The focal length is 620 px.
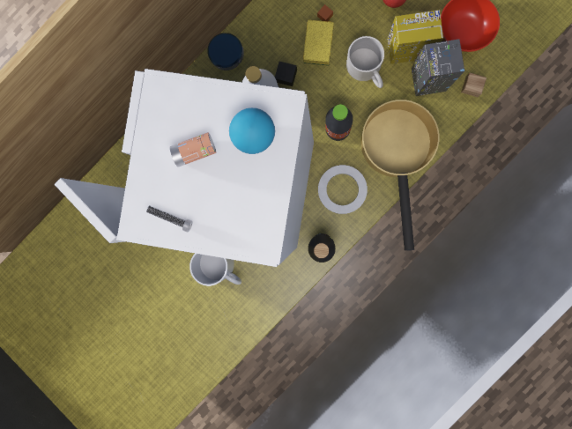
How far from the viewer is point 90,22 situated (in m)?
1.349

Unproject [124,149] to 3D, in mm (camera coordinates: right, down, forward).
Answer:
(-246, -99, 931)

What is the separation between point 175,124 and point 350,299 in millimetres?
1560

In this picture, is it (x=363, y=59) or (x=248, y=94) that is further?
(x=363, y=59)

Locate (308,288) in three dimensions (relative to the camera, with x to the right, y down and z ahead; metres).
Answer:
(0.052, 0.177, 1.484)

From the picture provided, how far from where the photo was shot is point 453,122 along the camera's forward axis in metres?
1.465

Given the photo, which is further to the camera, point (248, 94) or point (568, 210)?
point (568, 210)

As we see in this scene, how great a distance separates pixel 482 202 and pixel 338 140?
86.9 cm

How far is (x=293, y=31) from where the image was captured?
149.1 cm

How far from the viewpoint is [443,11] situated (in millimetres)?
1421

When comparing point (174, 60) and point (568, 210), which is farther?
point (174, 60)

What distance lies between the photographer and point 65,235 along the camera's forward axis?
4.998ft

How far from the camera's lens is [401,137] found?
146.9 centimetres

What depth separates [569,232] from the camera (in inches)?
45.89

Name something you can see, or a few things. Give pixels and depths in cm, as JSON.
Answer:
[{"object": "bottle", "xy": [322, 247], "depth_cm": 125.2}, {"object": "mug", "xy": [366, 59], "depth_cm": 147.5}, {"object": "bowl", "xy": [470, 21], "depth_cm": 146.1}]

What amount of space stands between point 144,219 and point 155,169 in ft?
0.255

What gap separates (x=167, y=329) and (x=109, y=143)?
768 mm

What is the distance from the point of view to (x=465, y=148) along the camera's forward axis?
2.336 metres
